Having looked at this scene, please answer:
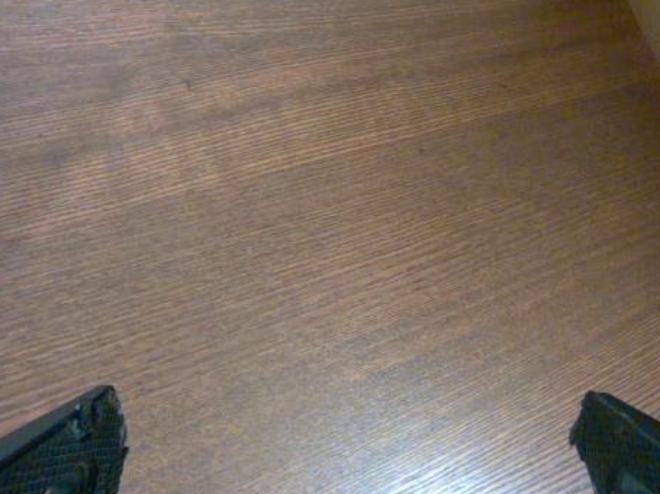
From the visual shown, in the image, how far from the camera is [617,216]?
0.376 metres

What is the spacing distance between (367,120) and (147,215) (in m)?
0.162

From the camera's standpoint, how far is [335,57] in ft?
1.126

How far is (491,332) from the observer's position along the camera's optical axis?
318mm

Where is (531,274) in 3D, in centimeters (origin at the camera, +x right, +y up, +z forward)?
(14.8, -2.0, 33.9)

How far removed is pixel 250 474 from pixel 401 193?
199 mm

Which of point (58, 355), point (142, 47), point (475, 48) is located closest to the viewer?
point (58, 355)

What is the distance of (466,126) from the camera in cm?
35.9

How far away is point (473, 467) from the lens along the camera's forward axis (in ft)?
0.954

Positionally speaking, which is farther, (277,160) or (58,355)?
(277,160)

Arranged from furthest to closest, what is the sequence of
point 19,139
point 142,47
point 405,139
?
point 405,139 → point 142,47 → point 19,139

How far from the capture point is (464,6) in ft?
1.285

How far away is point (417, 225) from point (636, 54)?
31.2 centimetres

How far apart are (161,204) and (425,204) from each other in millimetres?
174

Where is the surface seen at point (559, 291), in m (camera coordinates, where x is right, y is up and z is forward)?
(0.170, -0.033, 0.342)

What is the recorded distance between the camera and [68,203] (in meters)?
0.271

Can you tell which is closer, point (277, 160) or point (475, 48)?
point (277, 160)

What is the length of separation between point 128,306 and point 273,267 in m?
0.084

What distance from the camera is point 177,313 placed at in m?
0.271

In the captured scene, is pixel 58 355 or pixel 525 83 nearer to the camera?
pixel 58 355

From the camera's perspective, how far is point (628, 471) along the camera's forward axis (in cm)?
7.7

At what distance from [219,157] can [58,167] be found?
9.0 cm

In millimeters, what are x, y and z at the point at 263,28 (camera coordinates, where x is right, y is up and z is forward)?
(-47, 156, 334)
